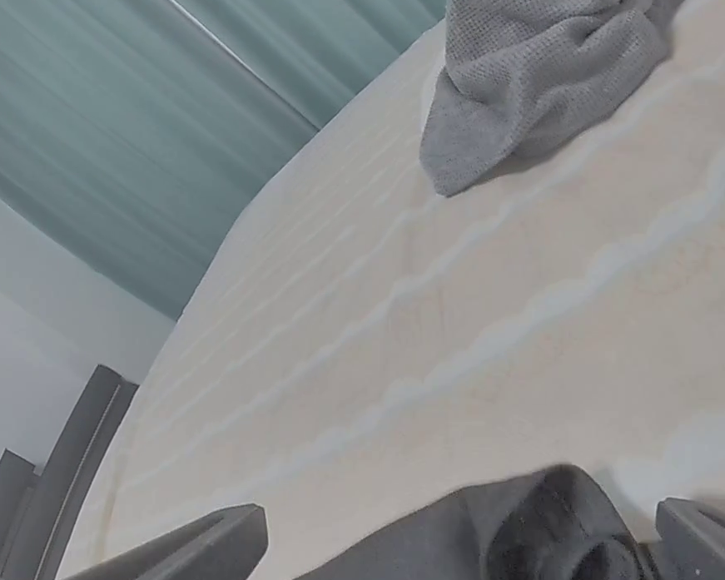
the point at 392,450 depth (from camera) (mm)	180
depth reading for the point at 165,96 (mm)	1607
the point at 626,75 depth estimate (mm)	182
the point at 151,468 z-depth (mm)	508
